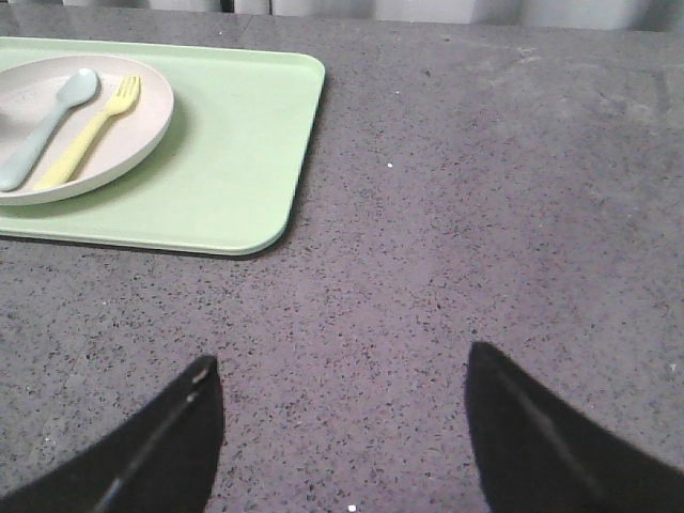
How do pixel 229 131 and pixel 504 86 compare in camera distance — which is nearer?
pixel 229 131

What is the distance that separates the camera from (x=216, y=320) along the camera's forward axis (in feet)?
1.083

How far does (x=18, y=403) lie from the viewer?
0.963 ft

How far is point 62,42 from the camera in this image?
0.554 metres

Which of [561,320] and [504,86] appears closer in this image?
[561,320]

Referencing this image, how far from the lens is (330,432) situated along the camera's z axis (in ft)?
0.924

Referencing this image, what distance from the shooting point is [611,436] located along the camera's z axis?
0.253ft

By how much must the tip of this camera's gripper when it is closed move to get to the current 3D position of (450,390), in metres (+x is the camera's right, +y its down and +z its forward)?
(0.060, 0.050, 0.181)

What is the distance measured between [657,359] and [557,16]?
437 millimetres

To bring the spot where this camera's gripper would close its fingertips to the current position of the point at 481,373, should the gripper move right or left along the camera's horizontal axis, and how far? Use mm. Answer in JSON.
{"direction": "right", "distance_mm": 25}

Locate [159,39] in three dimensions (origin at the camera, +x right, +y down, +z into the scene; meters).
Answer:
(-0.197, -0.225, 0.583)

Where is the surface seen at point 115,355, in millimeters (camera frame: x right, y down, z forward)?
(-132, 66, 314)

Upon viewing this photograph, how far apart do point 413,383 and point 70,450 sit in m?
0.186

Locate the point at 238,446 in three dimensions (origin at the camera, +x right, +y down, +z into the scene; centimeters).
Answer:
(-5.2, 10.6, 27.7)

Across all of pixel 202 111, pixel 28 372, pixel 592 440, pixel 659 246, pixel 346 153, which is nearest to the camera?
pixel 592 440

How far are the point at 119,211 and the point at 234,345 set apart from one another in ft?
0.501

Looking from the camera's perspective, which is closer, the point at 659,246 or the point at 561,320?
the point at 561,320

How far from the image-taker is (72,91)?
48.8 centimetres

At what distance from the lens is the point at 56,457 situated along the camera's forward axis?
27.3cm

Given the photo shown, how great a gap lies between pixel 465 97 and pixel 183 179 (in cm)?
27.1

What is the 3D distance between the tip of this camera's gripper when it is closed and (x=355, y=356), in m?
0.199

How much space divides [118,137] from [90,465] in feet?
1.412

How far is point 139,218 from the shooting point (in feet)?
1.275

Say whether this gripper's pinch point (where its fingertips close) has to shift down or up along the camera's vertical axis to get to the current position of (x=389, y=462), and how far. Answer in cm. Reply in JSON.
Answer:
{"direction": "down", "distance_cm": 8.0}

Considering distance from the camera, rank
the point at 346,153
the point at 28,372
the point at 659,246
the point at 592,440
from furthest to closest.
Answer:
the point at 346,153
the point at 659,246
the point at 28,372
the point at 592,440

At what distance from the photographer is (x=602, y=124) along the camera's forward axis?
18.48 inches

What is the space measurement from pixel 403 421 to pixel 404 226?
0.148 meters
